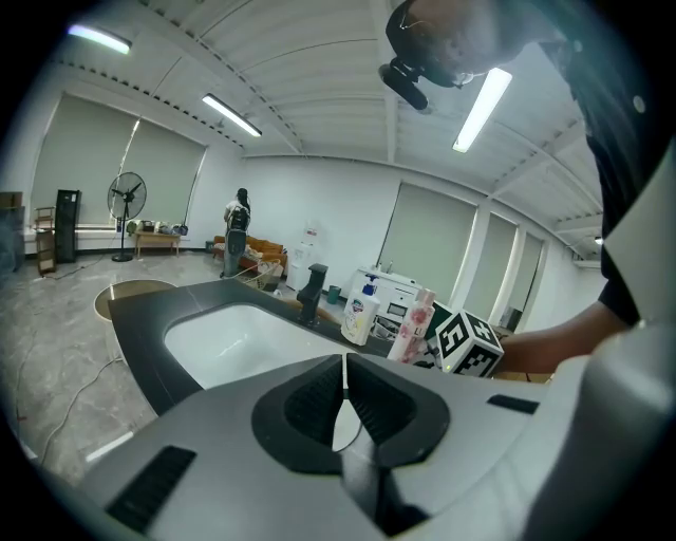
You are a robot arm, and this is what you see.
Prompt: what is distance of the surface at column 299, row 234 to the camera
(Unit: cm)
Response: 308.2 cm

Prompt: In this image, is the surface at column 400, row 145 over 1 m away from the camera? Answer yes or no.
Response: yes

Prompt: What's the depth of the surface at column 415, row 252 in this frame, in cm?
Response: 268.0 cm

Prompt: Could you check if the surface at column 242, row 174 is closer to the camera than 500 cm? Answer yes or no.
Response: yes

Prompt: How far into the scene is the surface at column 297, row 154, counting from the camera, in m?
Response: 2.747 m

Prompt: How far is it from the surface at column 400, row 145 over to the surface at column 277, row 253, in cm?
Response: 289.5 cm

